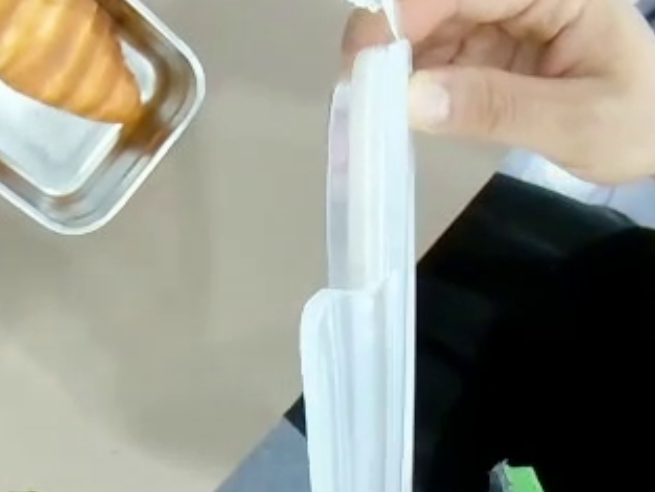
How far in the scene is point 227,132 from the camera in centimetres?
50.1

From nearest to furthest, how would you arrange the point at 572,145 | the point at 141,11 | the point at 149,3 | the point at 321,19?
the point at 572,145 → the point at 141,11 → the point at 149,3 → the point at 321,19

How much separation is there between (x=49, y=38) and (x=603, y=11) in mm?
284

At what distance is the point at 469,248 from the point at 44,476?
488mm

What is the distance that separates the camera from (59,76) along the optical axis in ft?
1.313

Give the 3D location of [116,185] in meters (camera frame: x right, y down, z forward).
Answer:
(-0.129, -0.039, 0.455)

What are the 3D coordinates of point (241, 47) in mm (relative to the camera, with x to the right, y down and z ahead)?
(-54, -131, 488)

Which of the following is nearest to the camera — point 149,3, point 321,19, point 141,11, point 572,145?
point 572,145

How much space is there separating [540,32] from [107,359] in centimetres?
37.2

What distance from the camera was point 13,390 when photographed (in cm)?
47.3

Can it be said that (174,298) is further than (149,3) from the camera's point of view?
Yes

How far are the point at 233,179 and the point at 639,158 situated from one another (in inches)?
12.46

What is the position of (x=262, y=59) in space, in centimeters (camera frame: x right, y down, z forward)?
(-4.2, -12.5, 49.8)

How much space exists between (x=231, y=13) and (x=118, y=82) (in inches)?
3.84

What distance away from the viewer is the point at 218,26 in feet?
1.563

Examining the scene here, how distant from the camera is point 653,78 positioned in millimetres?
239

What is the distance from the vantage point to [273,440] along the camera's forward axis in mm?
1730

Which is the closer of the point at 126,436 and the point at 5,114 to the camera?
the point at 5,114

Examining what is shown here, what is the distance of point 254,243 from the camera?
1.752 ft

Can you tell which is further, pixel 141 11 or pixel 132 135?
pixel 132 135

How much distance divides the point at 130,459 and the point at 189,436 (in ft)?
0.157

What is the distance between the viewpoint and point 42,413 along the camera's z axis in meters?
0.488

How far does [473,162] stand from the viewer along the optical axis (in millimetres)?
613
